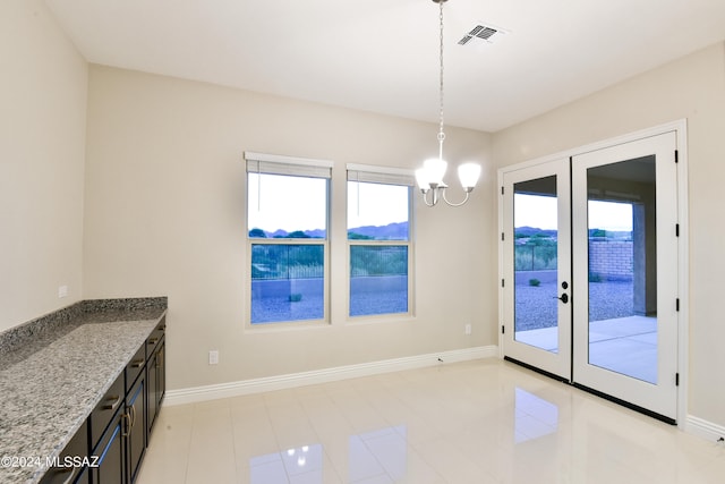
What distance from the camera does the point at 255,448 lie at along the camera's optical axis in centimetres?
250

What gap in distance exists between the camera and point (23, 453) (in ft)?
3.05

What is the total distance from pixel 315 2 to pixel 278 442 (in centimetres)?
305

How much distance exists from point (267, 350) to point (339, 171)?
6.59ft

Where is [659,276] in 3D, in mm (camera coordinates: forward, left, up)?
(2965, -2520, -288)

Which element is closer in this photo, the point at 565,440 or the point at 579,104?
the point at 565,440

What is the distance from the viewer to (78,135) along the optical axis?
2.81m

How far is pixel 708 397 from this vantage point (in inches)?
105

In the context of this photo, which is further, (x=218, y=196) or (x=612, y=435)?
(x=218, y=196)

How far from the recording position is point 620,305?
10.7 feet

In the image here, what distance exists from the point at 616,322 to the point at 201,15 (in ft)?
14.0

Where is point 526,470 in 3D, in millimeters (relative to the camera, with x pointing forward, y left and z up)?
(2256, -1055, -1475)

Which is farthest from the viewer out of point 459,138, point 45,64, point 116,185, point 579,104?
point 459,138

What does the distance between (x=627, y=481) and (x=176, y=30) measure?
13.9ft

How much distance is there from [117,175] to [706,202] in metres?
4.79

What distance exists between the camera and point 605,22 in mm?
2412

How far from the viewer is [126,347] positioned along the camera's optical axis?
6.26 ft

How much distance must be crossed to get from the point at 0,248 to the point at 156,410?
153 centimetres

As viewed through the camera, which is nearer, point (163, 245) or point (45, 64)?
point (45, 64)

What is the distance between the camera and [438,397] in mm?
3357

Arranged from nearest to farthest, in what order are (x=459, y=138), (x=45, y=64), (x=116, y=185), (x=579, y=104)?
(x=45, y=64), (x=116, y=185), (x=579, y=104), (x=459, y=138)

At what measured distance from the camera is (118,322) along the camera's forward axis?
2520 millimetres

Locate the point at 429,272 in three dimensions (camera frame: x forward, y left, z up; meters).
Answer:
(4.29, -0.83, -0.37)
